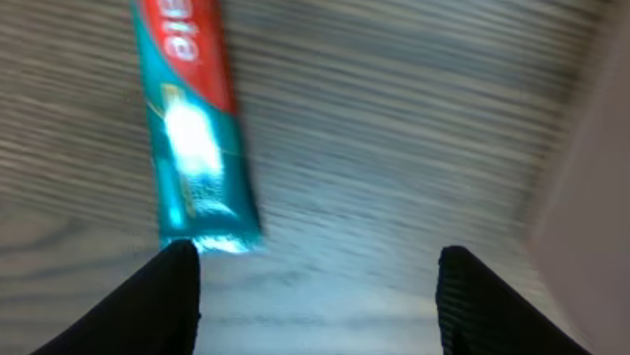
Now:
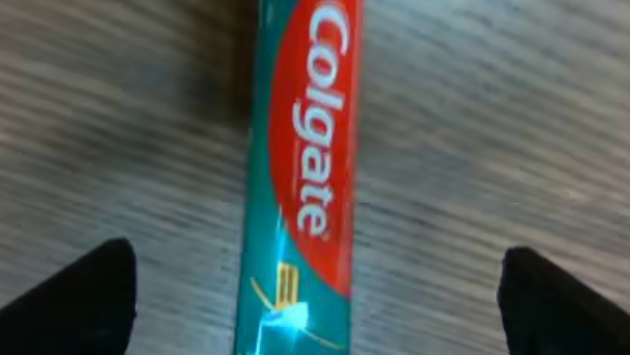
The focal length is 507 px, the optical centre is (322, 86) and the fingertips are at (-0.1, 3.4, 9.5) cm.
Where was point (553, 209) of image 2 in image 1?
[392, 38]
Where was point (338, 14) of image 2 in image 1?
out of view
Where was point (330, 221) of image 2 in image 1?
[198, 49]
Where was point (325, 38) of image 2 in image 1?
out of view
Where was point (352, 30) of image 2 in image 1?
out of view
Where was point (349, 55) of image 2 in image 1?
out of view
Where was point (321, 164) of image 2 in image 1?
[179, 4]
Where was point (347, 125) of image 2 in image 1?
out of view
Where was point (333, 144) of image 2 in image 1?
out of view
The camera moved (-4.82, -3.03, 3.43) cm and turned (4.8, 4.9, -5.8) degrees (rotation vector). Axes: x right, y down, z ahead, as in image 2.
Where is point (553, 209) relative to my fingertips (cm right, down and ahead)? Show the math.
Match in image 1: (392, 38)
Lens distortion: small
Corrected for the turn = (392, 38) rotated by (-4.8, -4.9, 5.8) degrees = (350, 86)
Disparity in x = 350 − 553 = -203 px
Pixels from centre = 350 − 322 = 28 px
Depth = (focal length × move right − pixels from centre × move ahead) / disparity = (507 × (-4.82) − 28 × 3.43) / (-203) = (-2443.74 − 96.04) / (-203) = -2539.78 / (-203) = 12.5 cm
Right of the camera = (x − centre x) × depth / focal length = (553 − 322) × 12.5 / 507 = 5.7 cm
Down from the camera = (y − centre y) × depth / focal length = (209 − 86) × 12.5 / 507 = 3.0 cm
Offset = (right, down, depth) − fingertips = (5.7, 3.0, 12.5) − (-0.1, 3.4, 9.5) = (5.8, -0.4, 3.0) cm
Between the fingers? no
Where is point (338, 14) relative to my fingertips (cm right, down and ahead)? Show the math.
Match in image 1: out of view, so can't triangulate
Estimated depth ≈ 9.3 cm
Right of the camera = (x − centre x) × depth / focal length = (338 − 322) × 9.3 / 507 = 0.3 cm
Down from the camera = (y − centre y) × depth / focal length = (14 − 86) × 9.3 / 507 = -1.3 cm
Offset = (right, down, depth) − fingertips = (0.3, -1.3, 9.3) − (-0.1, 3.4, 9.5) = (0.4, -4.7, -0.2) cm
Between the fingers? no
